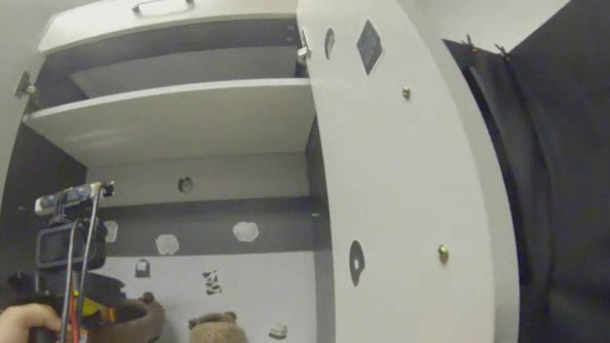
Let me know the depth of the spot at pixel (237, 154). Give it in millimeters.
690 millimeters.

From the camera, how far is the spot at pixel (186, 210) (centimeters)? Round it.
63 centimeters.

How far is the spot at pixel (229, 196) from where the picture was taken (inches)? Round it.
26 inches.

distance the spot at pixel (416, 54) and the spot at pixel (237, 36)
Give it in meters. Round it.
0.48 meters.

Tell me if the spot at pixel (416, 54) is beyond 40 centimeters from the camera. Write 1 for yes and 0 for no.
0

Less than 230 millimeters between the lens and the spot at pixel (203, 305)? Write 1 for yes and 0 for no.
0

